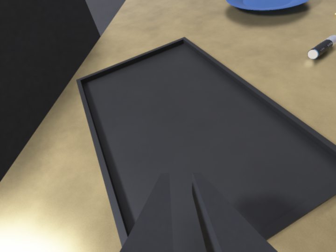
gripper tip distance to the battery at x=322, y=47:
284 mm
